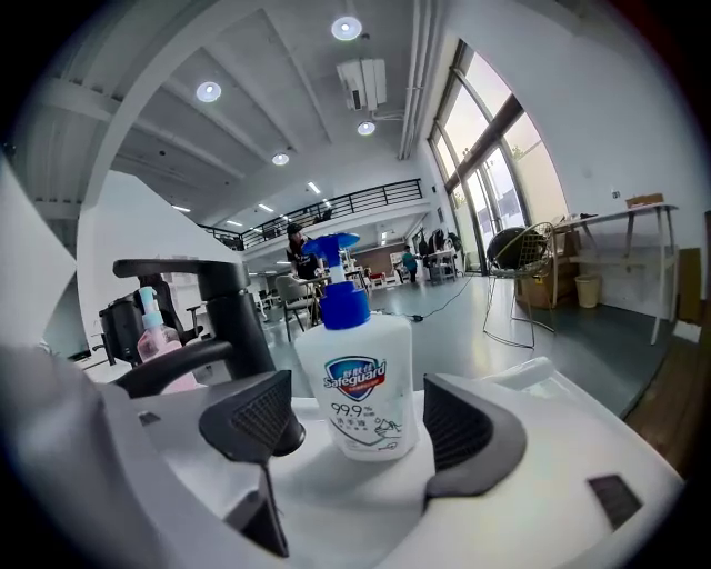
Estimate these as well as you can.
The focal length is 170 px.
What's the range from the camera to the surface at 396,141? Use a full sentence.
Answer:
Measured from the camera, the surface at 396,141 is 4.76 metres away.
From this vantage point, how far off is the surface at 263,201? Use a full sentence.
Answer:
From where the picture was taken, the surface at 263,201 is about 6.35 metres away.
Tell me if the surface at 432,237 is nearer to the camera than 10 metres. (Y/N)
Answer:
Y
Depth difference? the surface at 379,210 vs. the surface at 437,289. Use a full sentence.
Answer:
The surface at 379,210 sits deeper in the scene than the surface at 437,289, by 2.10 metres.
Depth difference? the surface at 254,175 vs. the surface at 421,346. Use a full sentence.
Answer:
The camera's distance to the surface at 254,175 is greater than its distance to the surface at 421,346 by 4.12 metres.
